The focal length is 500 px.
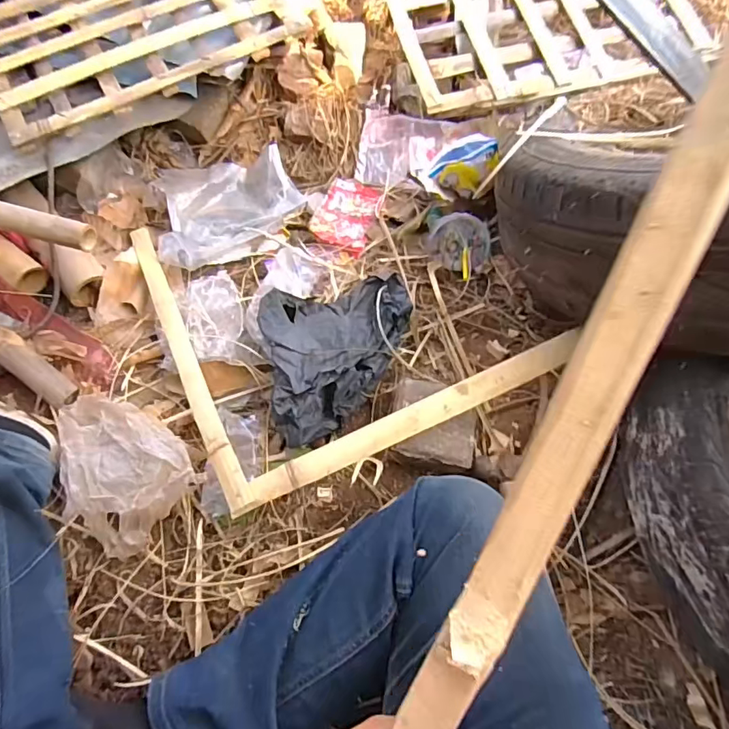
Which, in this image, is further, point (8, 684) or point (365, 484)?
point (365, 484)

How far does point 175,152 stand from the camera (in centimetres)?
94.2

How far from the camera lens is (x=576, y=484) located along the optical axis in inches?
10.15

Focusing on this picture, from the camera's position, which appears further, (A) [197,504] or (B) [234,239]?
(B) [234,239]

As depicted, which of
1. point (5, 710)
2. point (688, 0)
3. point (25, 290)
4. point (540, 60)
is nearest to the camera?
point (5, 710)

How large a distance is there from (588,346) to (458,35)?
930 millimetres

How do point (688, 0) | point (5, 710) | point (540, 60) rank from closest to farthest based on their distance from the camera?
point (5, 710) < point (540, 60) < point (688, 0)

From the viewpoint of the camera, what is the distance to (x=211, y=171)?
2.955ft

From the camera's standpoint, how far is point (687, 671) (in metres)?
0.585

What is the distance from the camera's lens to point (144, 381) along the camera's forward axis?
0.722 meters

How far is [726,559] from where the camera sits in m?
0.471

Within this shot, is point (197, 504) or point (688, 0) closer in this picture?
point (197, 504)

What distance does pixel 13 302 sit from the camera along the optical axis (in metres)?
0.748

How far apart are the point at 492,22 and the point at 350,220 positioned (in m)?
0.479

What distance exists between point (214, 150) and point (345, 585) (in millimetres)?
814

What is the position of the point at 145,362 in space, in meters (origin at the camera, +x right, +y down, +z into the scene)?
(-0.335, -0.005, 0.734)

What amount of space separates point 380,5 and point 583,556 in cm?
105.8

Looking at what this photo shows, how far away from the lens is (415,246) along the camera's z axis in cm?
84.6

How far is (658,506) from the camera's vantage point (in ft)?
1.777

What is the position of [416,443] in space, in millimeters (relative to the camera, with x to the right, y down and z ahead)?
(60, 94, 624)

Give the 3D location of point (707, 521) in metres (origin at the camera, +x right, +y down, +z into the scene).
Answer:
(0.303, 0.139, 0.486)

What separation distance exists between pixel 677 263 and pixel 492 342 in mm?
514

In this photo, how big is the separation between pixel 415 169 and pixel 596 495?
1.997ft
